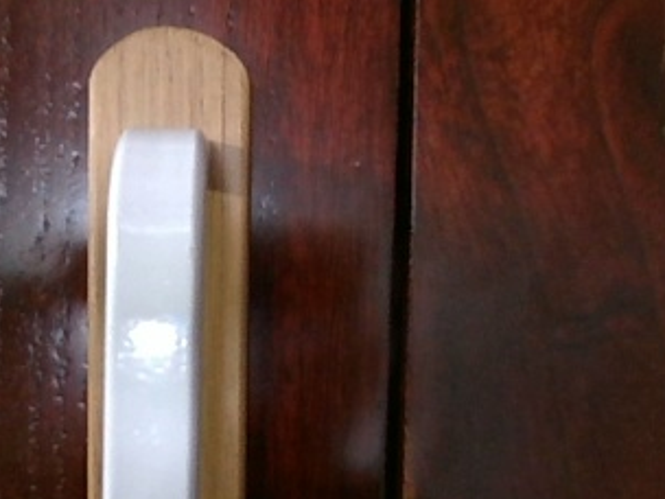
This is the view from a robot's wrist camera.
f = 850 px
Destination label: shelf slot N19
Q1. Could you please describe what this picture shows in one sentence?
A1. The picture shows a close-up of a shiny white handle on a light brown, round-topped backing piece, set against dark reddish-brown wood with a dark vertical gap to the right.

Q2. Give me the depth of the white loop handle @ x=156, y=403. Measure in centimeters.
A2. 12.5

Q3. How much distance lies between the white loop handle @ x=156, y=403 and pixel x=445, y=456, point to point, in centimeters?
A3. 6.0

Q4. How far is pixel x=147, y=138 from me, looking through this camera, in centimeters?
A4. 13.3

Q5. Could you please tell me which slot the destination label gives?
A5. The destination label gives slot N19.

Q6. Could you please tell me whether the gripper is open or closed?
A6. The gripper isn't visible in this photo, so I can't tell whether it is open or closed.

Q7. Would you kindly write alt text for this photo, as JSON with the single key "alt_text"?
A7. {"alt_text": "A glossy white handle on a light wood backing piece with a rounded top, against dark reddish-brown wood."}

